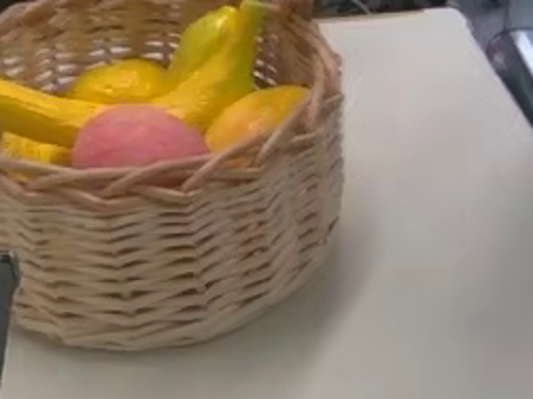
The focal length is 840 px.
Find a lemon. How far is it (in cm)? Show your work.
Pixel: (130, 79)
Edge pixels: (77, 81), (166, 81)
Apparent size = 166 - 77 = 89 px
True size ≈ 4.6 cm
Distance = focal length * true size / apparent size = 840 * 4.6 / 89 = 43.4 cm
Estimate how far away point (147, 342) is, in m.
0.349
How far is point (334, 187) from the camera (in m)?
0.371
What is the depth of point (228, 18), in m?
0.420
